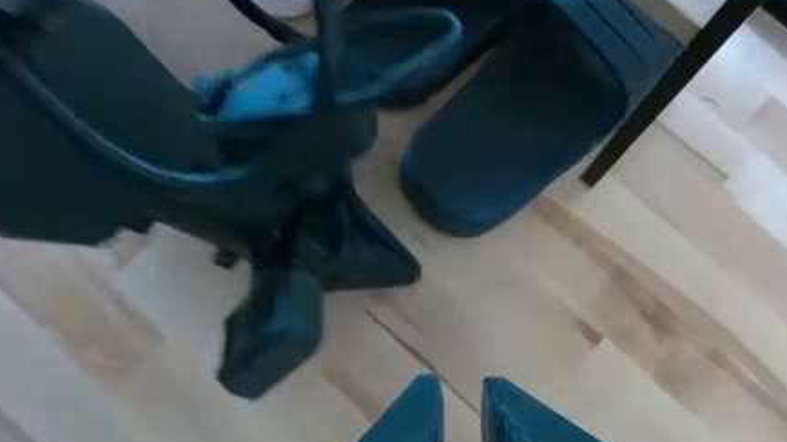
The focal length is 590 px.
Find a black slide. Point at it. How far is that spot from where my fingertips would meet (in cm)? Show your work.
Where the fingertips would meet: pixel (480, 402), depth ≈ 10.9 cm
Black slide: pixel (570, 73), depth ≈ 36.5 cm
Forward = object depth - fingertip depth = 36.5 - 10.9 = 25.6 cm
Right of the fingertips ≈ 8.0 cm
Down from the fingertips ≈ -16.0 cm
Distance = √(forward² + right² + down²) = √(25.6² + 8.0² + (-16.0)²) = 31.2 cm
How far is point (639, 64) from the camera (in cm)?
36.4
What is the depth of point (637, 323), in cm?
36.5
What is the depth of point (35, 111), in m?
0.158
